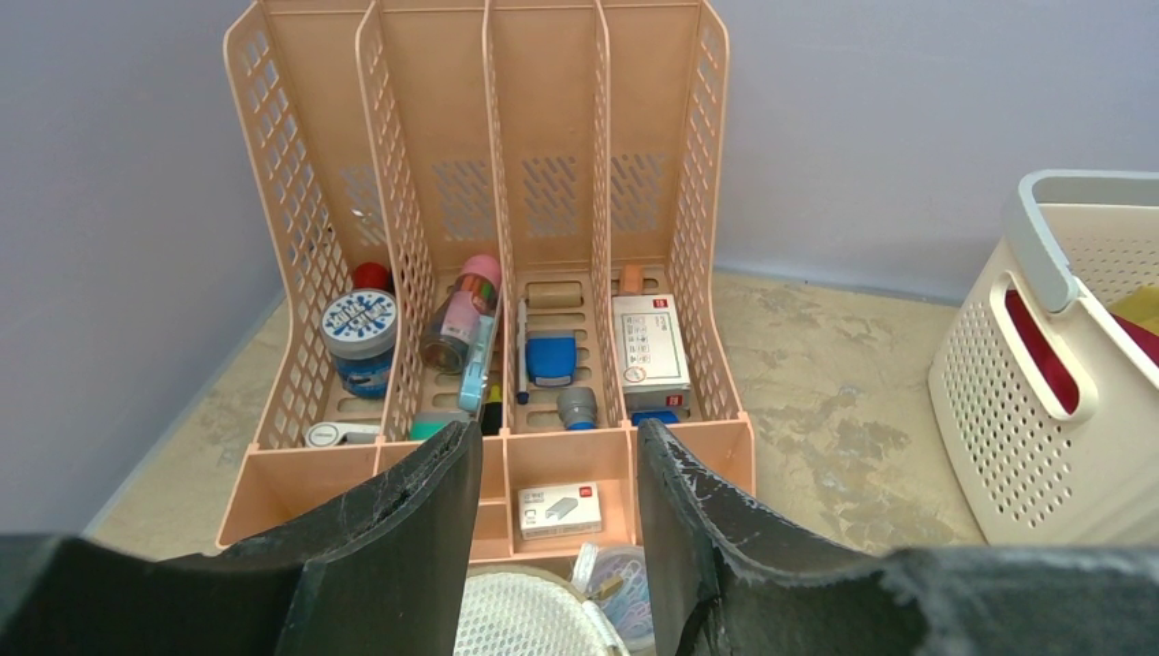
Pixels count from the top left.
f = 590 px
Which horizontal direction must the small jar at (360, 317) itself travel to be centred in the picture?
right
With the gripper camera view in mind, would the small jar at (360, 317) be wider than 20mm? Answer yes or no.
yes
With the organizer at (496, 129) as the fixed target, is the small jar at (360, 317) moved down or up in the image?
up
